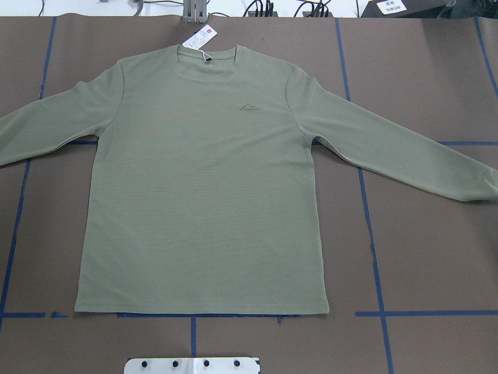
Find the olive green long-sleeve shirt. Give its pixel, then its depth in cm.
(203, 195), 85.2 cm
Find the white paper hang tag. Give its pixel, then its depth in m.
(201, 37), 1.013 m
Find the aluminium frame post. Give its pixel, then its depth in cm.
(194, 11), 98.7 cm
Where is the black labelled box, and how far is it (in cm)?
(382, 9), 110.4 cm
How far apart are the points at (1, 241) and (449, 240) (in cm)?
100.7
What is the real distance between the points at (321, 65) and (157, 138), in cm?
49.2
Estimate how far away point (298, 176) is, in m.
0.866
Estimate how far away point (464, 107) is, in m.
0.941
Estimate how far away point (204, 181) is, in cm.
86.2
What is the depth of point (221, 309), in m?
0.756
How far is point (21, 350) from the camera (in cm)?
73.2
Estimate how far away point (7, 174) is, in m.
0.863
